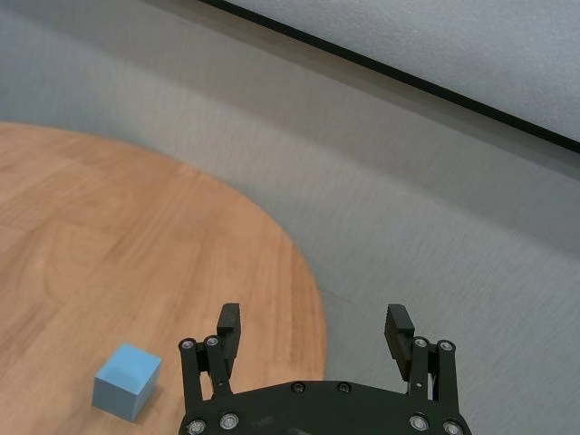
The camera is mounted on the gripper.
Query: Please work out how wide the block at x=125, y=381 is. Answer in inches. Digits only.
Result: 1.4
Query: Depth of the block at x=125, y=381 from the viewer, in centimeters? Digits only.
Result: 22.4
